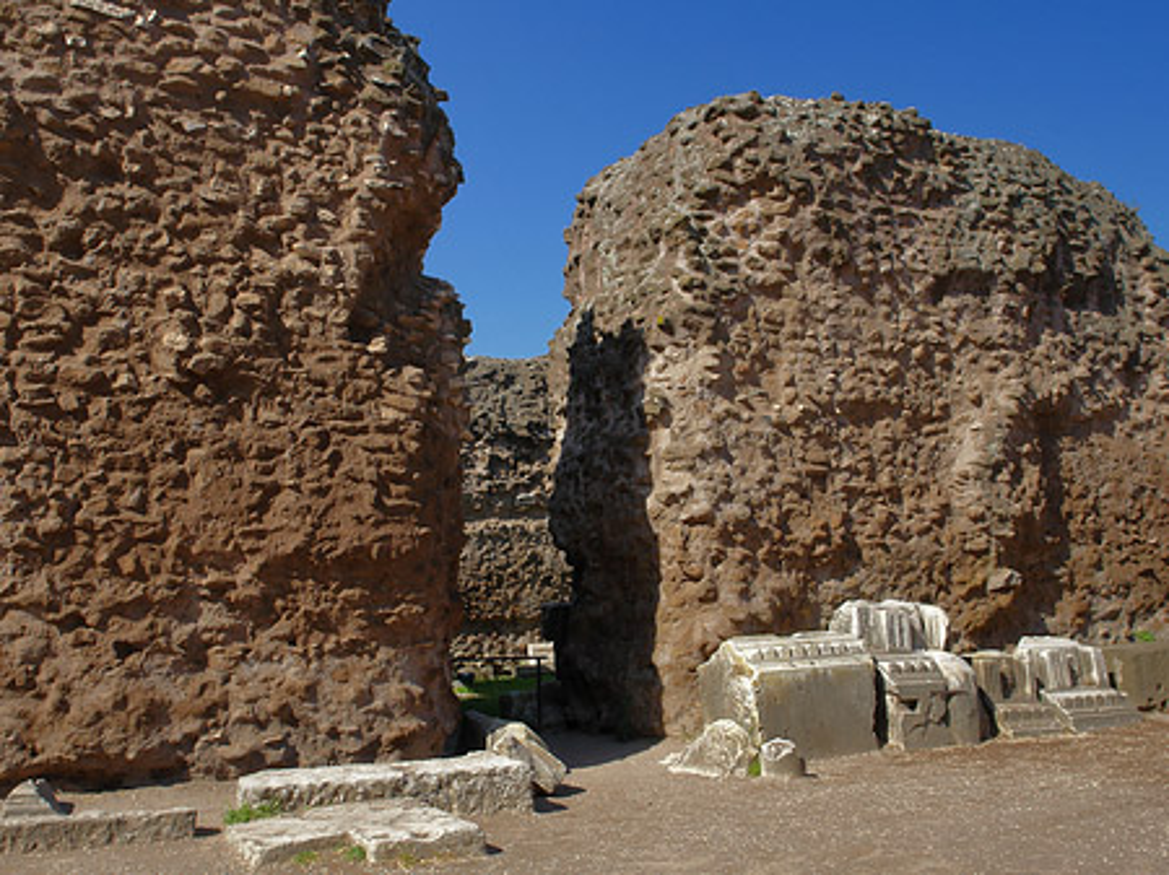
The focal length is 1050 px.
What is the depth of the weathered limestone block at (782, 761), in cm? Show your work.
Endpoints: (758, 760), (806, 760)
True size: about 32.3 cm
Size in the image = 806 - 758 = 48 px
Depth = focal length * true size / size in the image = 1050 * 32.3 / 48 = 706.6 cm
